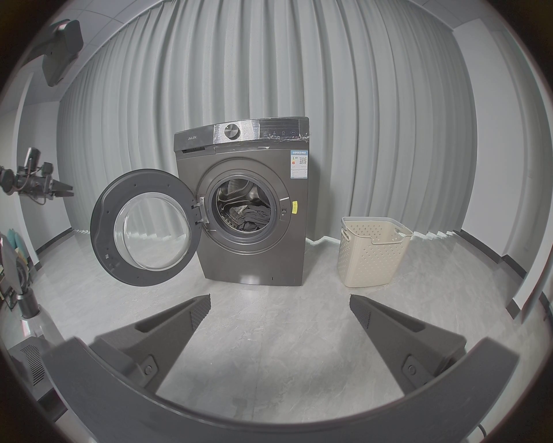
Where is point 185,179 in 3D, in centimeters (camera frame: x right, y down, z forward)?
(-42.2, -19.3, 61.4)

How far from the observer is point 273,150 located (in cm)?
53.7

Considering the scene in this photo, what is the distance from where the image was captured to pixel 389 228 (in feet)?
2.718

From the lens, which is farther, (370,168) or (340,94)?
(370,168)

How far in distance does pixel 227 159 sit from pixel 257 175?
0.465 feet

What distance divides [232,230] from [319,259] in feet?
2.168

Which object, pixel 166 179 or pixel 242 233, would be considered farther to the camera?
pixel 242 233

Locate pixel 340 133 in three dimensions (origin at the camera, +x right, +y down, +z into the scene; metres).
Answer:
(0.475, -0.650, 0.960)

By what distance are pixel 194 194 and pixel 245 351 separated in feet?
2.364

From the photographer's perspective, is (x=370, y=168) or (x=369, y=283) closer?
(x=369, y=283)

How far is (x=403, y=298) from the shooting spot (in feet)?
2.084

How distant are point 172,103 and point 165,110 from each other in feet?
0.258

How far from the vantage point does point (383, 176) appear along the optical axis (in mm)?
1039

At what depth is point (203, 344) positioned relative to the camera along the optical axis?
49.1 cm

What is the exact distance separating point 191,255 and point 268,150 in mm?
573

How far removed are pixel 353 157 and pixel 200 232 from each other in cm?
113.5

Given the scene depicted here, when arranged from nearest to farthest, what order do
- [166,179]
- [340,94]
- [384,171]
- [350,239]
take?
[166,179], [350,239], [340,94], [384,171]

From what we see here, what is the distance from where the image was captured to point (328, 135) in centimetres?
97.2

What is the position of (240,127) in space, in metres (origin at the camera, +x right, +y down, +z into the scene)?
(-0.139, -0.361, 0.510)

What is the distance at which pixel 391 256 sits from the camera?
67.0 cm

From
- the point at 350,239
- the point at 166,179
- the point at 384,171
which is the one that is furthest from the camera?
the point at 384,171

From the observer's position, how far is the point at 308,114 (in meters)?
0.915

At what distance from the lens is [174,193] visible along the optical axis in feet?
1.695
